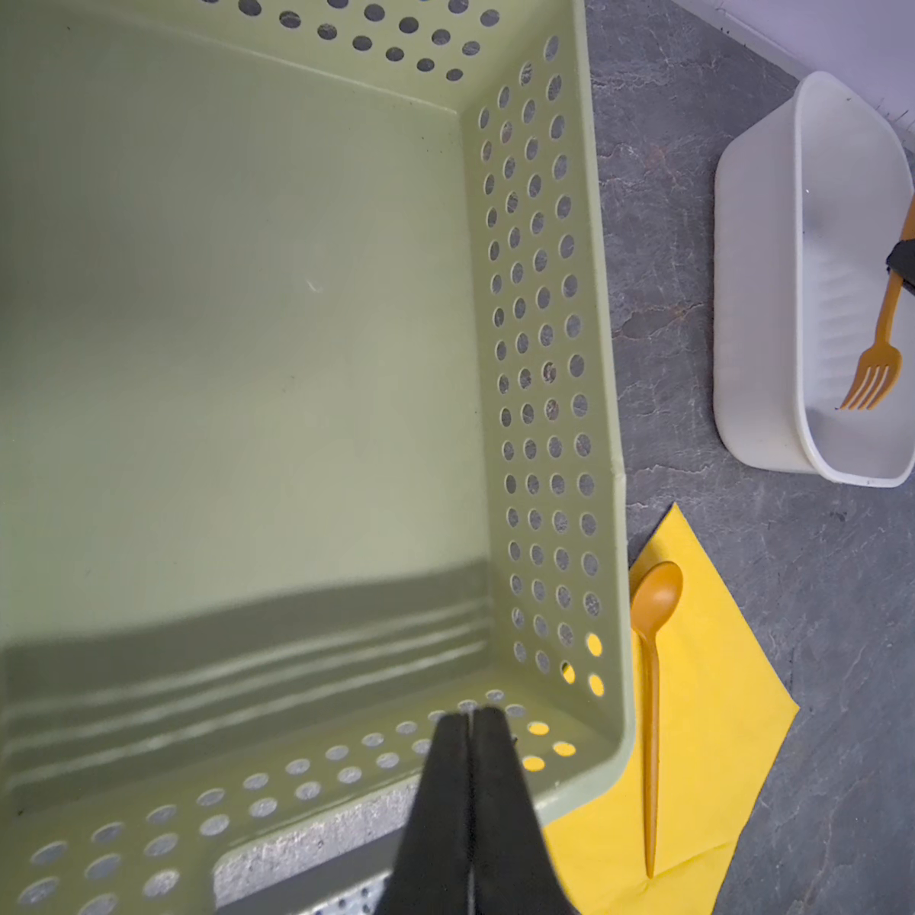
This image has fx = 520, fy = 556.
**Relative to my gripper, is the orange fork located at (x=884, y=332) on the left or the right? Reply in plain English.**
right

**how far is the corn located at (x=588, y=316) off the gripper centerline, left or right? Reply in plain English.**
I don't see the corn anywhere in the frame.

